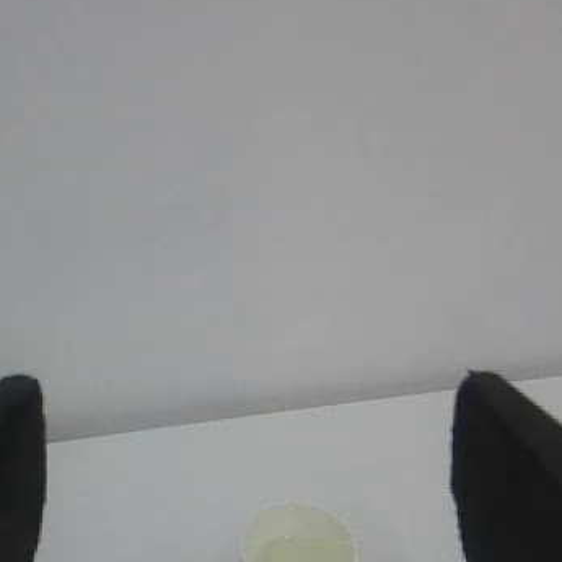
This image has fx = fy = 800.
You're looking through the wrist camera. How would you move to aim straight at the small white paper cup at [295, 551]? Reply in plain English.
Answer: Move the gripper 1.3 in to the right and 11.0 in down.
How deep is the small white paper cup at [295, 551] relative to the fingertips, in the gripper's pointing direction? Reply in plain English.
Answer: Looks like 10.8 in.
